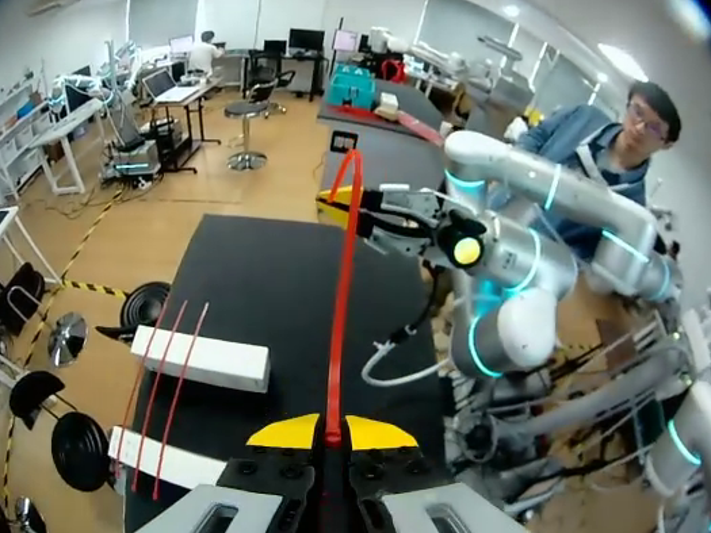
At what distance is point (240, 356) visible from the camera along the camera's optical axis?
46.4 cm

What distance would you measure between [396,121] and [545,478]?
6.712 ft

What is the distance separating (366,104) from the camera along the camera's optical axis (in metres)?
1.64

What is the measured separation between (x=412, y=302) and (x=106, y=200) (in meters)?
2.69

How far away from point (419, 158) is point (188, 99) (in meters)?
1.77

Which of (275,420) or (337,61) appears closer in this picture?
(275,420)

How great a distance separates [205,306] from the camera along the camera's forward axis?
0.62m

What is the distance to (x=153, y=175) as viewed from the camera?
2.04 metres

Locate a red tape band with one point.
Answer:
(339,298)

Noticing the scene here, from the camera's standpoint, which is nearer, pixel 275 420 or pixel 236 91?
pixel 275 420

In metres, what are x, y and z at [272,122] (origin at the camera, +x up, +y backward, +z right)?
(1.794, -3.102, -0.972)

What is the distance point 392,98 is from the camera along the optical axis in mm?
1915

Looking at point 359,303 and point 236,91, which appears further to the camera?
point 236,91

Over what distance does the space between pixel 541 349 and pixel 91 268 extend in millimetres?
2336

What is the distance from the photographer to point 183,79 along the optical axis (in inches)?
72.96

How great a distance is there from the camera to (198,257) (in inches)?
27.99

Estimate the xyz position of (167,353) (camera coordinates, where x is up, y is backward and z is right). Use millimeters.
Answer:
(-154, -427, -346)

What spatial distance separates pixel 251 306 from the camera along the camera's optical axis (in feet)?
2.15
